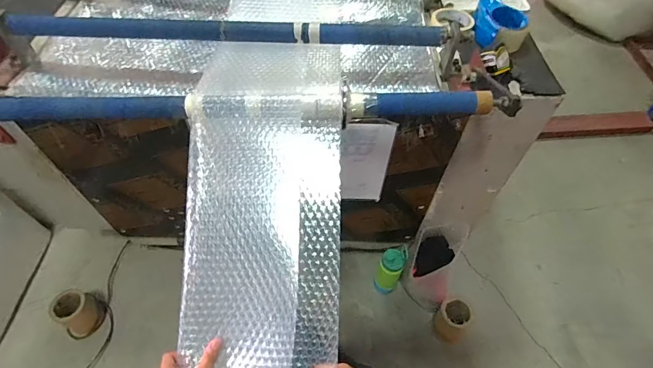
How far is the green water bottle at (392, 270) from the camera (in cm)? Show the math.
Edge pixels: (399, 247), (383, 293)
Physical size ≈ 16.3 cm
Size in the image = √((399 − 383)² + (293 − 247)²) = 49 px
Focal length ≈ 370 px
Distance = focal length × physical size ÷ size in the image = 370 × 16.3 ÷ 49 = 123.1 cm
